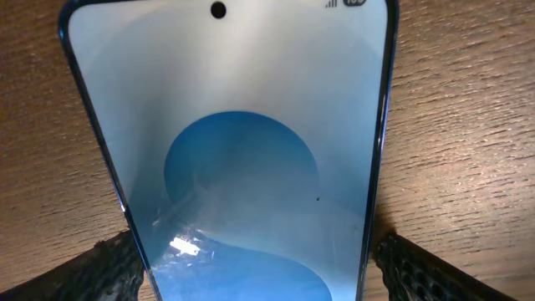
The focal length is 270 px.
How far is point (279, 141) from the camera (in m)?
0.072
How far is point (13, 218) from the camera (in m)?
0.097
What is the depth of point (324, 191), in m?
0.079
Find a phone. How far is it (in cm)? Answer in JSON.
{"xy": [232, 87], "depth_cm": 6.5}
